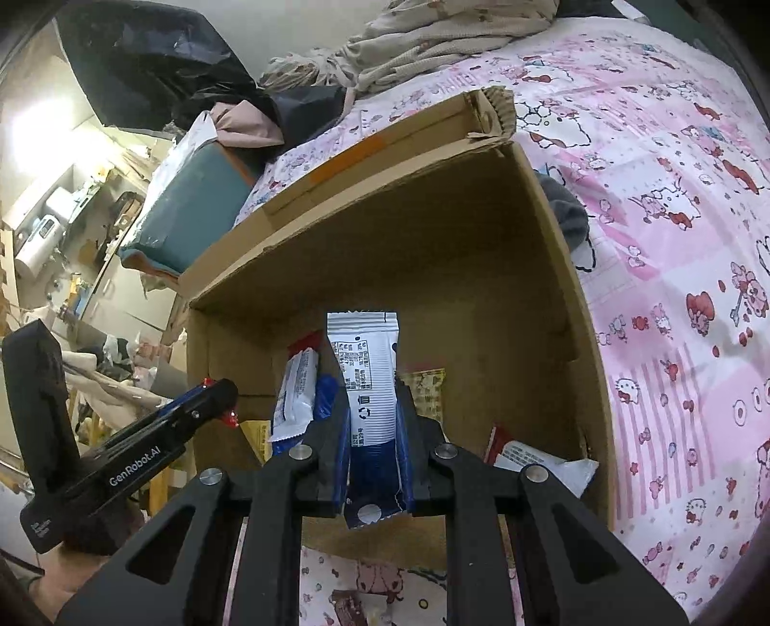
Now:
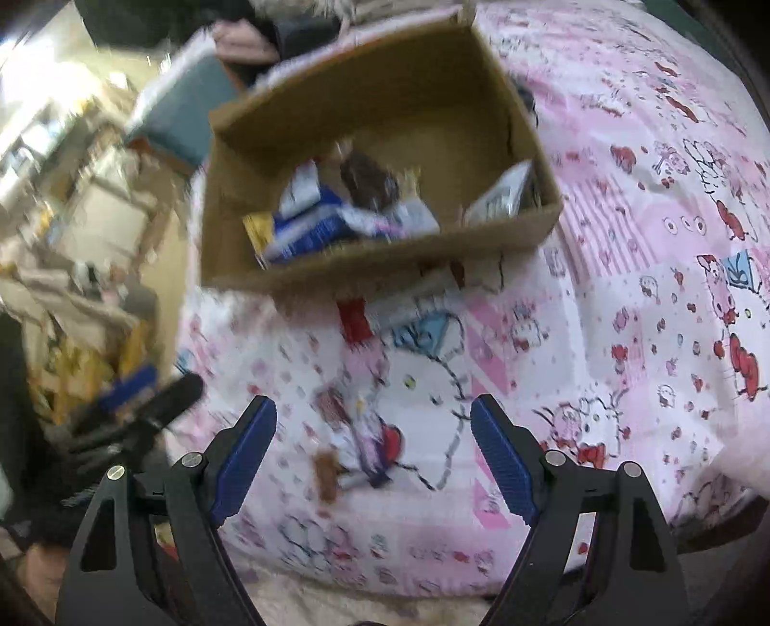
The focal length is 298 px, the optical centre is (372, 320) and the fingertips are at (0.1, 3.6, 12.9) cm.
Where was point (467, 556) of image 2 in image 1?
out of view
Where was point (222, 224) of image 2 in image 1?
[216, 427]
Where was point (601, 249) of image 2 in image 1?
[655, 475]
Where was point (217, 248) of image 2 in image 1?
[214, 456]
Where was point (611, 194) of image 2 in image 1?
[682, 378]
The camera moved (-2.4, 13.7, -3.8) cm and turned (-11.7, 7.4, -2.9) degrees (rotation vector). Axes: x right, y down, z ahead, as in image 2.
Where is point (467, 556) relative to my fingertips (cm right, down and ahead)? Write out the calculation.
Match in image 1: out of view, so can't triangulate
Estimated depth ≈ 15.5 cm
Right of the camera ≈ 6.8 cm
Down from the camera ≈ 17.0 cm
Offset = (right, down, depth) - fingertips = (6.8, 17.0, 15.5) - (0.1, 3.6, 12.9) = (6.7, 13.4, 2.6) cm
Between the fingers? no
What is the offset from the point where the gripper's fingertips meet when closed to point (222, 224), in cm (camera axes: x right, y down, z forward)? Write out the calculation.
Match in image 1: (216, 427)
Lens distortion: too large to triangulate
Estimated depth ≈ 26.0 cm
Right of the camera ≈ -15.1 cm
Down from the camera ≈ -9.7 cm
Offset = (right, down, depth) - fingertips = (-15.1, -9.7, 26.0) - (0.1, 3.6, 12.9) = (-15.2, -13.3, 13.1) cm
Between the fingers? no
